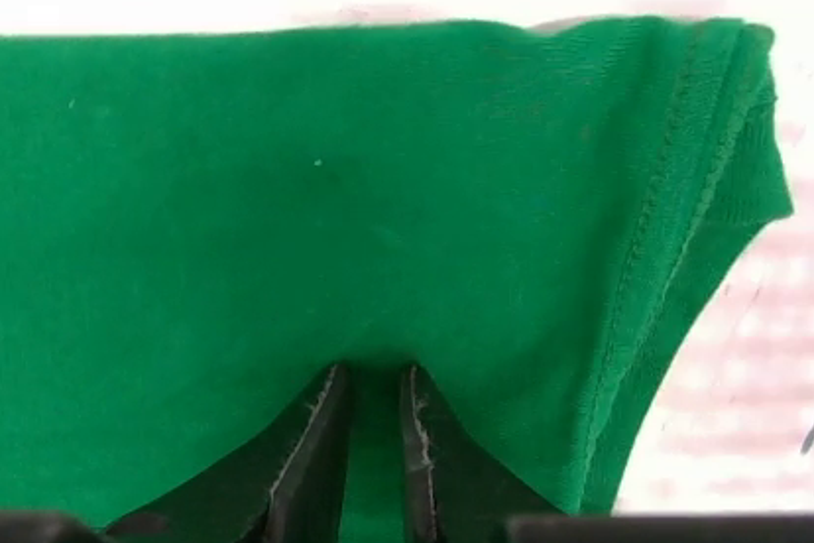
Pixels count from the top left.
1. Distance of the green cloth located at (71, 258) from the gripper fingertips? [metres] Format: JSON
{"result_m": 0.060}
